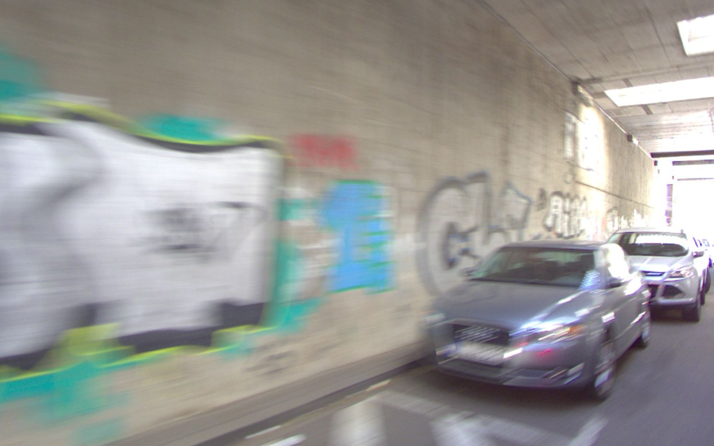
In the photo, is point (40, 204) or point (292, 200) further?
point (292, 200)

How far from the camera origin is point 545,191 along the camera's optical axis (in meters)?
9.97

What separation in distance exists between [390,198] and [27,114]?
3.71 metres

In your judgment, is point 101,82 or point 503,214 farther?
point 503,214

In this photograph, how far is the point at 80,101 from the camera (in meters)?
2.94

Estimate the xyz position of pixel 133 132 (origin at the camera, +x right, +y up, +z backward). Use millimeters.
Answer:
(-1543, 601, -3208)

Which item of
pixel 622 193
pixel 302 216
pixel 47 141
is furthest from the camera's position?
pixel 622 193

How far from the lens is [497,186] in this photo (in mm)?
8034

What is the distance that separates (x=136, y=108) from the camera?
323 centimetres

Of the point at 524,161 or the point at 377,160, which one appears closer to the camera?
the point at 377,160

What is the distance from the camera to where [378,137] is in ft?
17.8

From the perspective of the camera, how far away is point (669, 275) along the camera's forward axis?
318 inches

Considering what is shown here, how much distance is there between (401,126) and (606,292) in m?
2.86

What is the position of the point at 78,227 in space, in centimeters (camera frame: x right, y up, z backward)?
(-177, -3, -294)

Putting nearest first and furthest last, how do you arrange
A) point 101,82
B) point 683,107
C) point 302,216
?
point 101,82 → point 302,216 → point 683,107

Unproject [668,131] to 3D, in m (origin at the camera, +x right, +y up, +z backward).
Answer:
(11.98, 3.41, -18.42)

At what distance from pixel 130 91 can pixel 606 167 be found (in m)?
14.6

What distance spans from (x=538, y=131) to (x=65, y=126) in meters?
8.87

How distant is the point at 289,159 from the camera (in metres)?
4.37

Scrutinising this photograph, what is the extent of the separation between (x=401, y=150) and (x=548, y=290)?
91.6 inches

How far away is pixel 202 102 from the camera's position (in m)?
3.64

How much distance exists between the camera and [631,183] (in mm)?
17952

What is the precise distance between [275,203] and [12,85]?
6.79 ft
